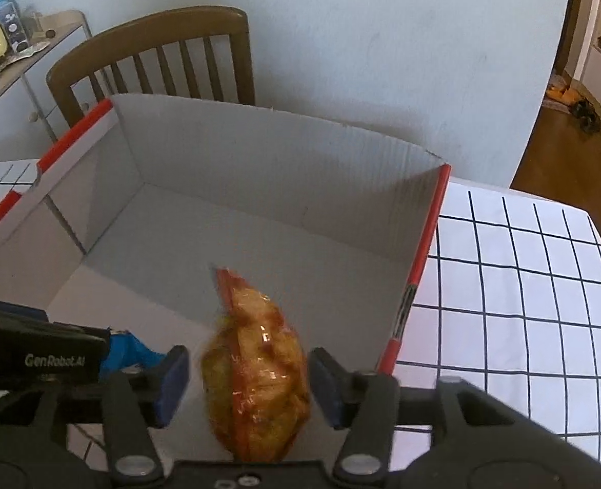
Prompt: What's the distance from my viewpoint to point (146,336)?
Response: About 10.3 in.

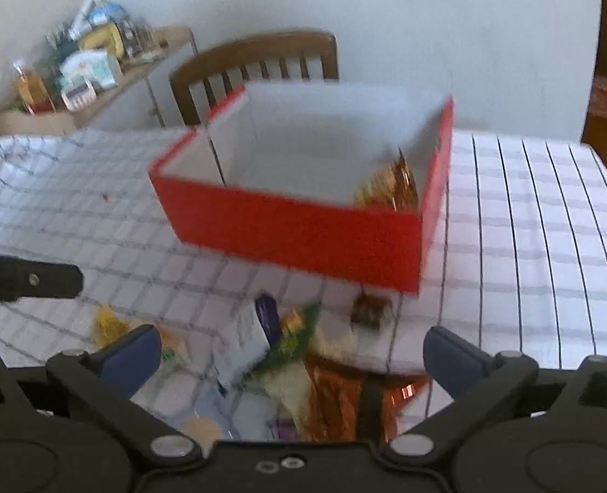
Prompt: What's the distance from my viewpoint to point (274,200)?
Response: About 13.1 in.

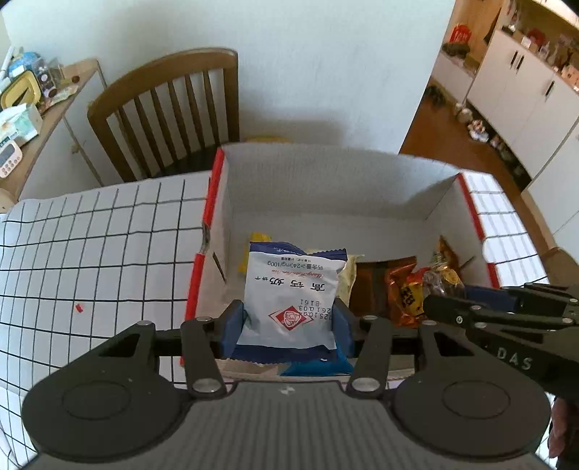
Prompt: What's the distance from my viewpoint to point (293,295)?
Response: About 5.6 in.

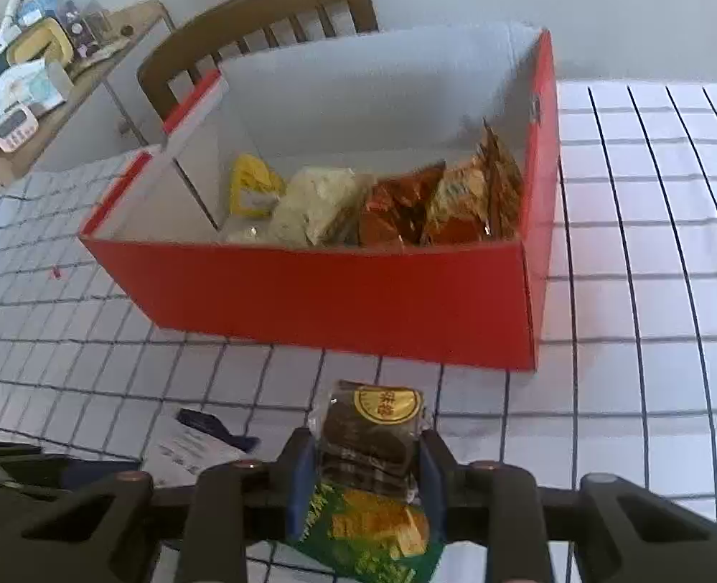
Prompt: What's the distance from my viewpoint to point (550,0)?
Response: About 37.1 in.

